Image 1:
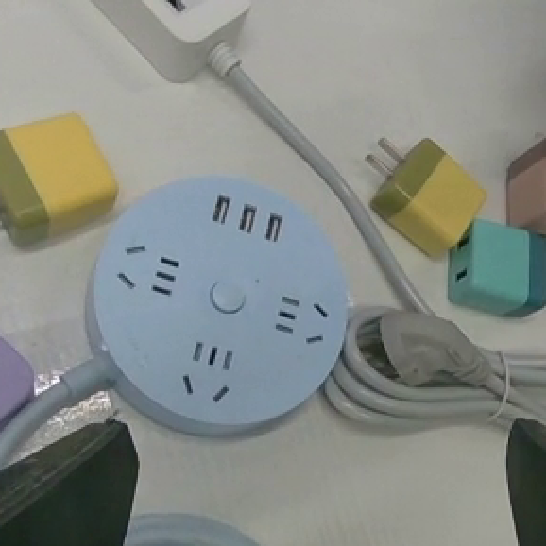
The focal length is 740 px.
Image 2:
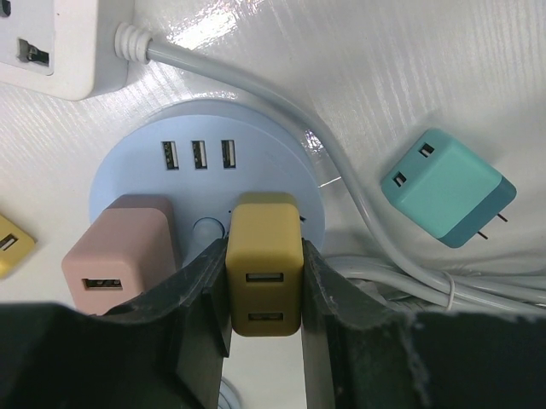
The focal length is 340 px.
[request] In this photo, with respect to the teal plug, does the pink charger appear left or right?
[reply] left
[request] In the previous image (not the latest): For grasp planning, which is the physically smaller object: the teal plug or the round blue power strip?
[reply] the teal plug
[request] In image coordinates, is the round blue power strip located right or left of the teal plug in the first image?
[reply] left
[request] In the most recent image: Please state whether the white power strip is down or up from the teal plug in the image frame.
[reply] up
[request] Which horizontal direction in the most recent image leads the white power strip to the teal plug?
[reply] right
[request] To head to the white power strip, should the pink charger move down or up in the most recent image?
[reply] up
